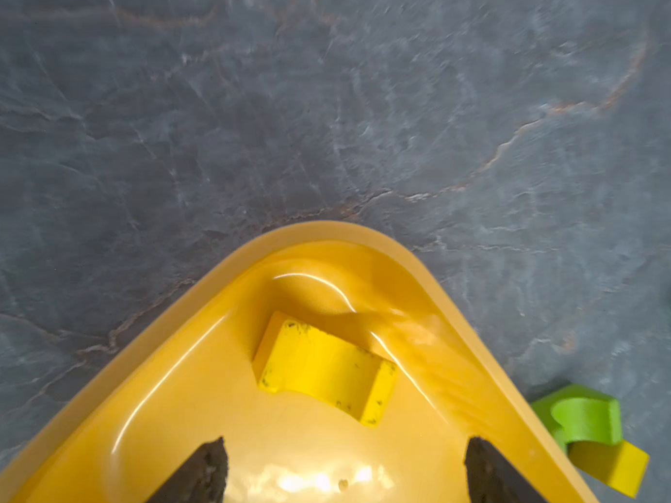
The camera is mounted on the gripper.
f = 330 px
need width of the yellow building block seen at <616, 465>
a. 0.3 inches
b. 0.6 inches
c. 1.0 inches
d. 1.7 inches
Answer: c.
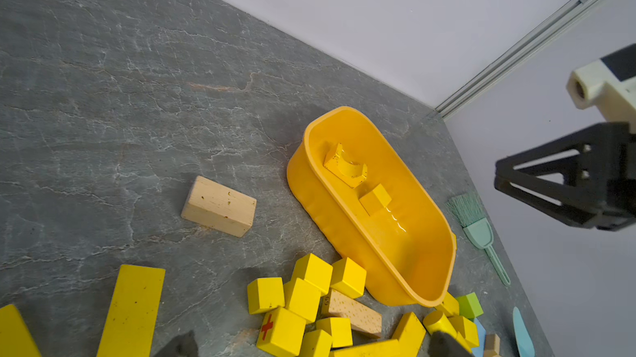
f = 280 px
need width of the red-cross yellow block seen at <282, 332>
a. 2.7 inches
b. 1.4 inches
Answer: b.
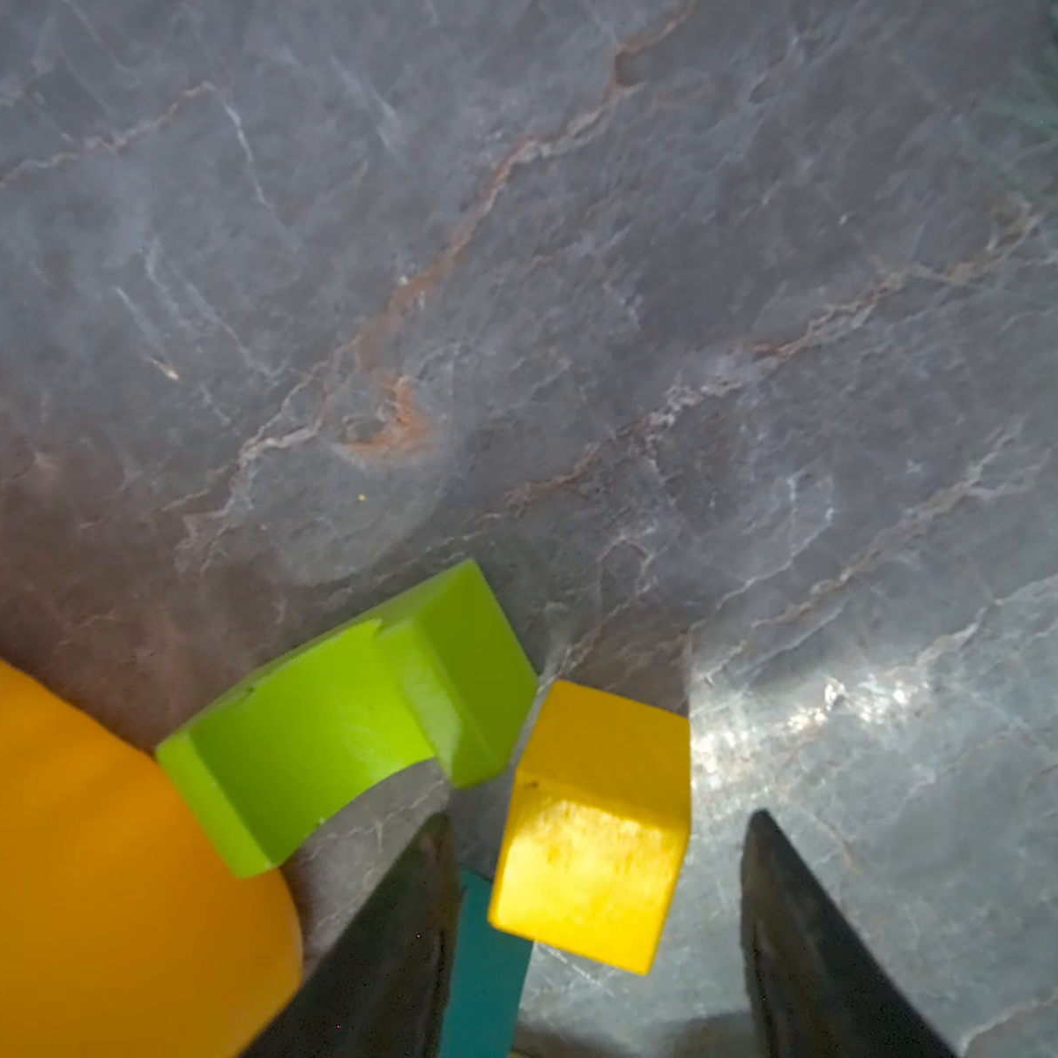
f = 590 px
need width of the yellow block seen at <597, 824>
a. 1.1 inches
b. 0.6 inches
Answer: a.
